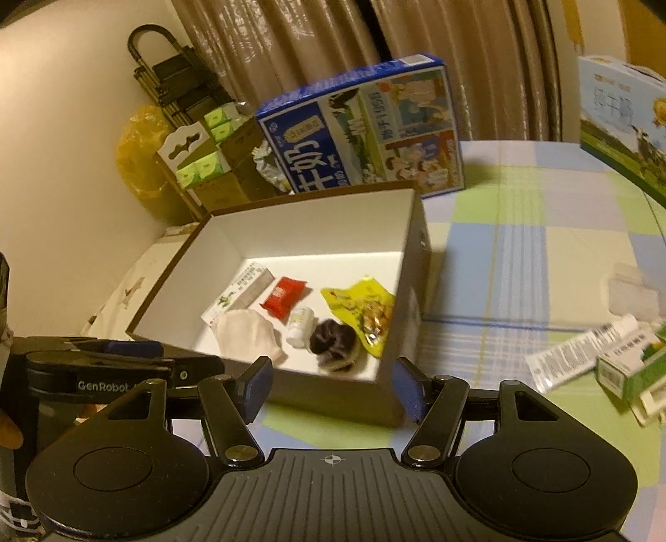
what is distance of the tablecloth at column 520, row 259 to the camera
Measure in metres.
Measured from the camera, the tablecloth at column 520, row 259 is 0.348 metres away.
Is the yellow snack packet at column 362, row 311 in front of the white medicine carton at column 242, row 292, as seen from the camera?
Yes.
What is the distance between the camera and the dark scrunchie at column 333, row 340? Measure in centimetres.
The distance between the lens and the dark scrunchie at column 333, row 340 is 33.8 centimetres.
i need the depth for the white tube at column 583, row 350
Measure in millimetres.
The distance between the lens and the white tube at column 583, row 350 is 235 millimetres.
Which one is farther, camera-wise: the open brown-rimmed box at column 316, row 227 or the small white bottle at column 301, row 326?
In terms of distance to the camera, between the open brown-rimmed box at column 316, row 227 and the small white bottle at column 301, row 326 the larger belongs to the open brown-rimmed box.
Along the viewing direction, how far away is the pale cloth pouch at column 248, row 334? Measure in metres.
Measured from the camera, the pale cloth pouch at column 248, row 334 is 0.372 metres away.
